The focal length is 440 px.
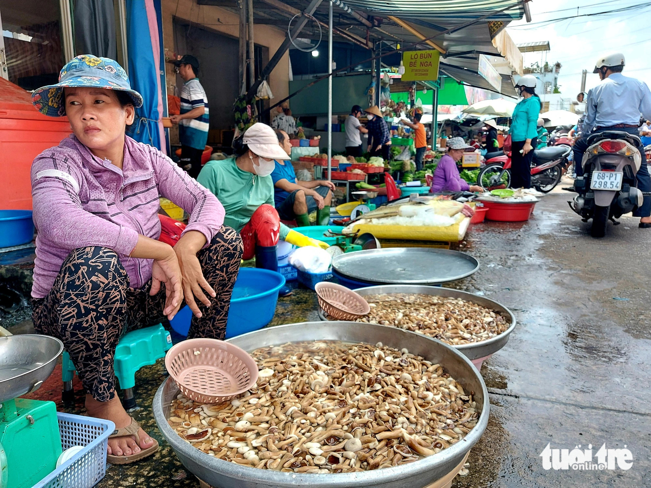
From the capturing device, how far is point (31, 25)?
395cm

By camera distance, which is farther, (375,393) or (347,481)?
(375,393)

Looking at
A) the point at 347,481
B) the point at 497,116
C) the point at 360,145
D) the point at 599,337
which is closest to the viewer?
the point at 347,481

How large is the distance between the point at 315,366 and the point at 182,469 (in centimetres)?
57

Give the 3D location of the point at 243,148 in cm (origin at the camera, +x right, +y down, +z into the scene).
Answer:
(-59, -68, 313)

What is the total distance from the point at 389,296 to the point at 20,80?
3.70 metres

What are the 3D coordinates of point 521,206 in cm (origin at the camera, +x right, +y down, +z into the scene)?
(268, -52, 594)

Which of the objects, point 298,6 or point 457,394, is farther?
point 298,6

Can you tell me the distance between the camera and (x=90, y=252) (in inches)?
54.3

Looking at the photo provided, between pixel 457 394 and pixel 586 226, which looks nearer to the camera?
pixel 457 394

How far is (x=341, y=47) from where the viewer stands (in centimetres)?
1032

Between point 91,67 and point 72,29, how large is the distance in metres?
2.67

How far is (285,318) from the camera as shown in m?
2.72

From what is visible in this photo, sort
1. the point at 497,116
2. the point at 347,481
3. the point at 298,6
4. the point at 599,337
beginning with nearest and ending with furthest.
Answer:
the point at 347,481, the point at 599,337, the point at 298,6, the point at 497,116

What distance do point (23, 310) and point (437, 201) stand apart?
11.6ft

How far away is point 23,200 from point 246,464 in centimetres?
279

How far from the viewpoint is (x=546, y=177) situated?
10.4 m

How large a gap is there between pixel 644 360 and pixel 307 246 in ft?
6.75

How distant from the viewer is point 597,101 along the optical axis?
5.04 meters

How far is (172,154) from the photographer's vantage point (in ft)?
22.2

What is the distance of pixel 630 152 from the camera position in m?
4.71

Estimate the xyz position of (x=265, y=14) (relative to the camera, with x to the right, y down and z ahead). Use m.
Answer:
(-1.08, -4.10, 7.79)

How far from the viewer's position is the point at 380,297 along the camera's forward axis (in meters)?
2.49
